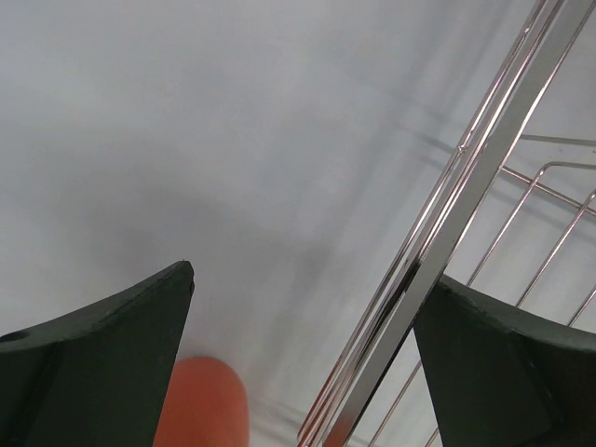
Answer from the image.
- what depth is the point at column 415, row 307 at
(Unit: cm) Format: JSON
- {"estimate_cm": 10.2}
- Is the point at column 303, row 360 more than 60 centimeters from where the picture was taken? Format: JSON
- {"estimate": false}
- How far into the scene is the point at column 491, row 38, counting from the camera? (Unit: cm) Format: JSON
- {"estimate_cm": 19.4}
- Which one's further back, the point at column 77, row 194 or the point at column 31, row 431? Format: JSON
- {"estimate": "point at column 77, row 194"}
- the camera and the point at column 29, row 237 less than 10 centimeters apart? Format: JSON
- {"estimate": false}
